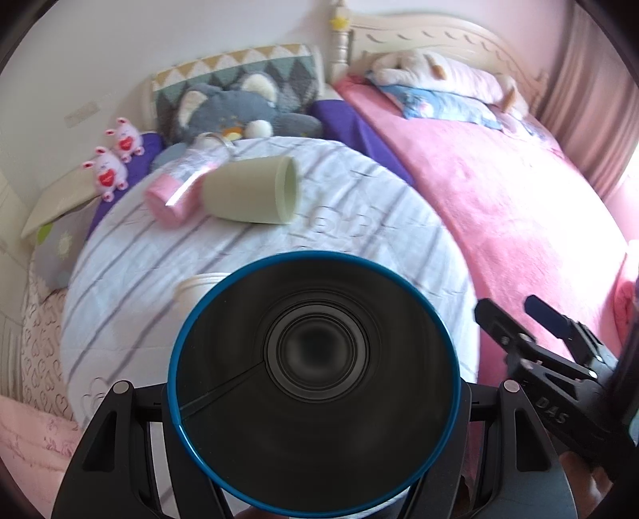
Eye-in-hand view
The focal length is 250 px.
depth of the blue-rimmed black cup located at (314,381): 120 millimetres.
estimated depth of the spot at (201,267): 260 millimetres.
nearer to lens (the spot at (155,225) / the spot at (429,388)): The spot at (429,388).
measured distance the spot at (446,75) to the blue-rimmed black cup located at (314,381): 1240 millimetres.
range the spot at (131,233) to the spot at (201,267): 147 millimetres.
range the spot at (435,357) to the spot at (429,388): 12 millimetres.
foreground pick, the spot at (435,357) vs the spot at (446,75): The spot at (435,357).
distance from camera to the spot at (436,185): 575 millimetres.
